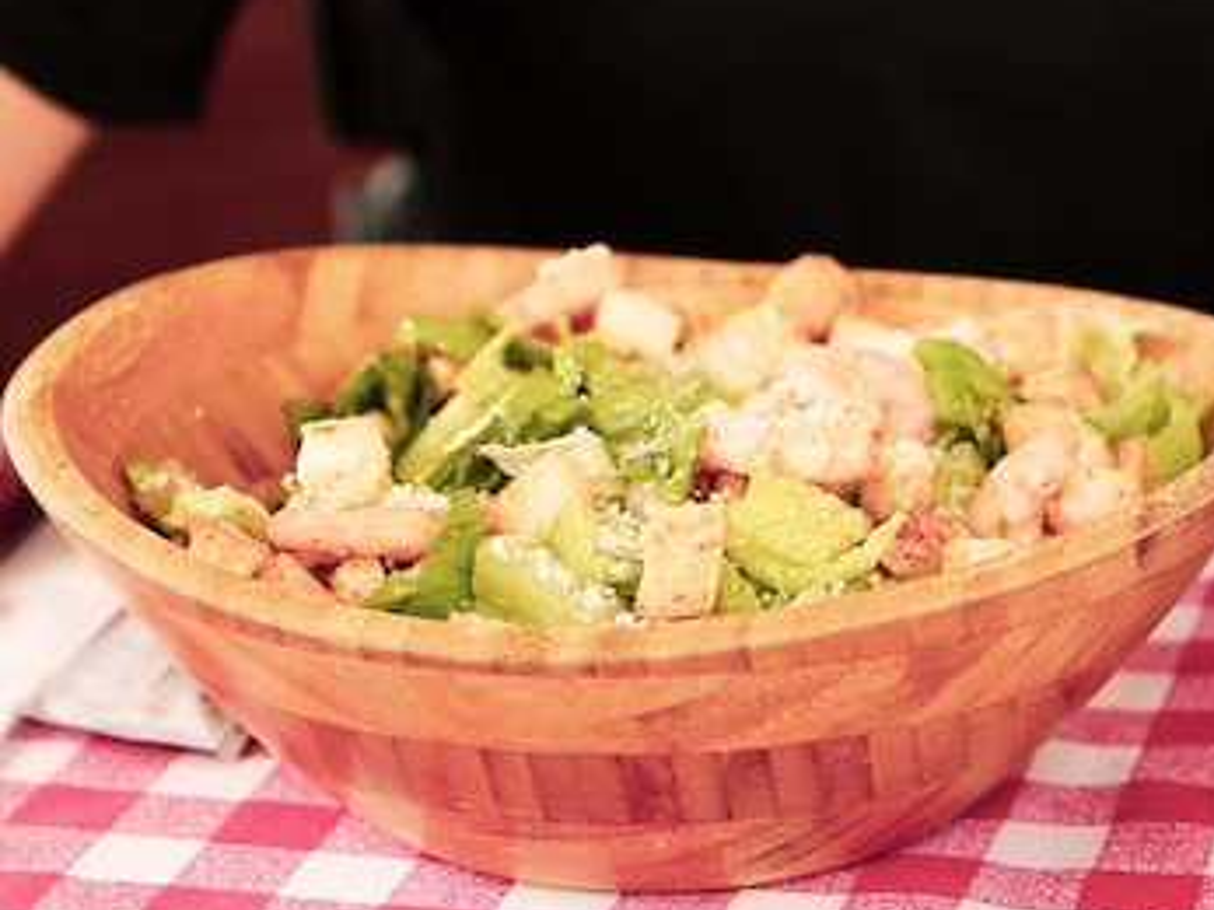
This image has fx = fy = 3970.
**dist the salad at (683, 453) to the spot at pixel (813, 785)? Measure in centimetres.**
about 8.9 centimetres

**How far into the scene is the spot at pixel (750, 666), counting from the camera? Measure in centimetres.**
about 69.8 centimetres

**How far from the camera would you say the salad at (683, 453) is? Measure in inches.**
about 31.1 inches

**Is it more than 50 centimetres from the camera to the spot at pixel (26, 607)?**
yes

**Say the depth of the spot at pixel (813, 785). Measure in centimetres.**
about 73.2 centimetres

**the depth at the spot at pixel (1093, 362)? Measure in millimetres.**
about 854 millimetres

